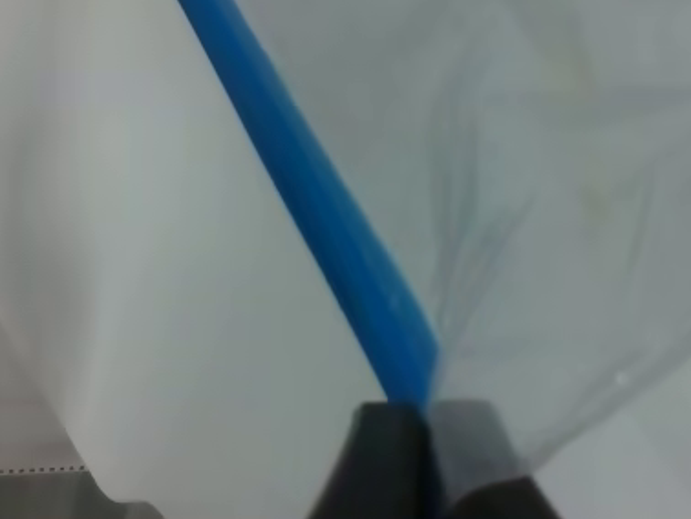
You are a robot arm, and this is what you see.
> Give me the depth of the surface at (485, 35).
Roughly 30.0 centimetres
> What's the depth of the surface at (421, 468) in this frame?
Roughly 10.1 centimetres
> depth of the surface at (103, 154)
Roughly 51.6 centimetres
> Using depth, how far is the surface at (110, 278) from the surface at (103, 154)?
Roughly 6.0 centimetres
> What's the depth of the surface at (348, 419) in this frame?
Roughly 34.1 centimetres
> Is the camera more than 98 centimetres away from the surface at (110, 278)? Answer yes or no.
No
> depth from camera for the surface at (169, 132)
Roughly 45.9 centimetres
